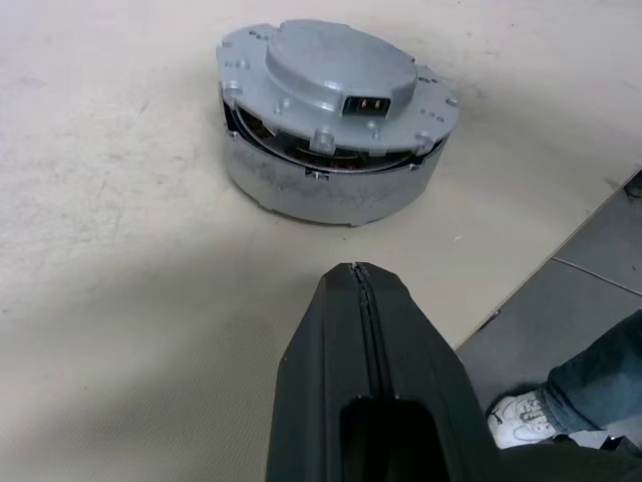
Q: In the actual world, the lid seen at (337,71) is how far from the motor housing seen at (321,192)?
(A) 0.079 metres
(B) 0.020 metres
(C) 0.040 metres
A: (C)
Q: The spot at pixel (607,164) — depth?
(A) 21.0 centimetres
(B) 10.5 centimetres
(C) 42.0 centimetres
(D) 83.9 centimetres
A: (A)
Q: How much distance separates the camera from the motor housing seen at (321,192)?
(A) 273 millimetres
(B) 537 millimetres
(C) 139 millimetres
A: (C)
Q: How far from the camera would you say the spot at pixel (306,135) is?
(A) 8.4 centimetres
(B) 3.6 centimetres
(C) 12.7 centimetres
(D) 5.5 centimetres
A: (C)
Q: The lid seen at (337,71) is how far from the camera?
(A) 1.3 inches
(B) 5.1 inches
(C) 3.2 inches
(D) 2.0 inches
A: (B)
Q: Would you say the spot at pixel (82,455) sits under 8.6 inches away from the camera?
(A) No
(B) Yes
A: (B)
